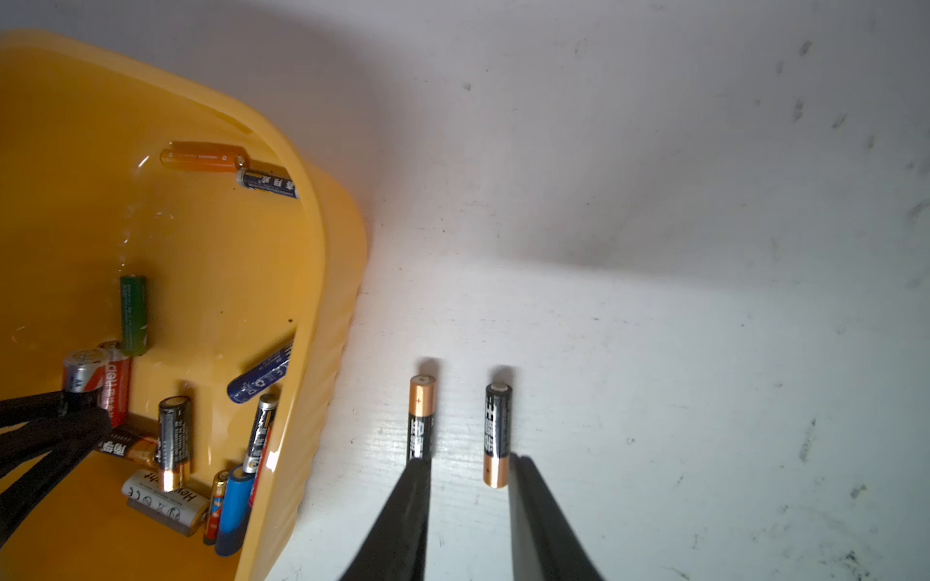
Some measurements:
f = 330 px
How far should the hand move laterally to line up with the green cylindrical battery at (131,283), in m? 0.186 to the left
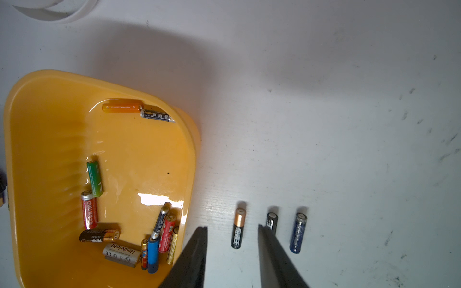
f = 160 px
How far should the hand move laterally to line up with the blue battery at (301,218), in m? 0.086 to the right
